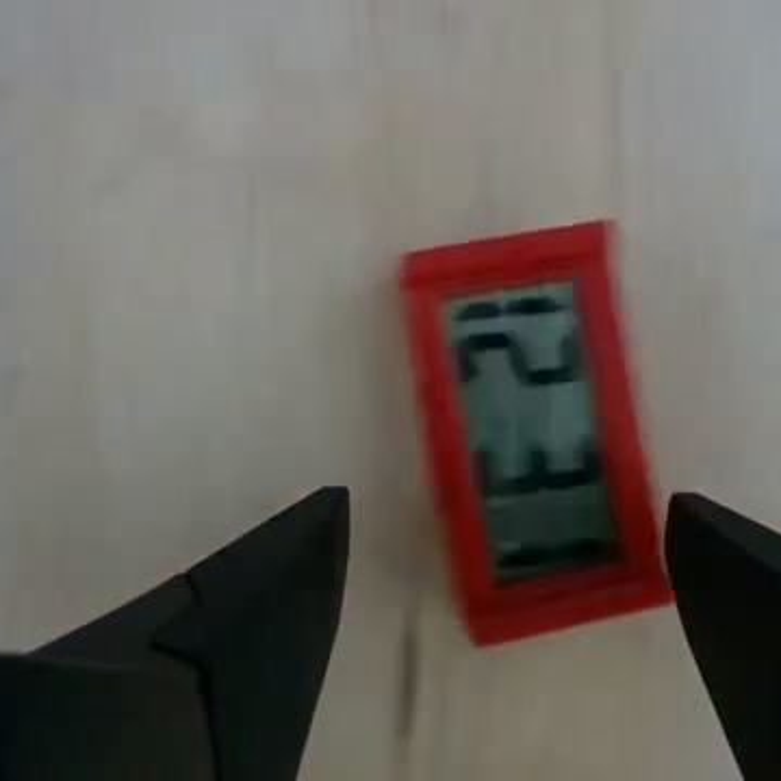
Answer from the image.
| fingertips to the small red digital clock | 1 cm. |
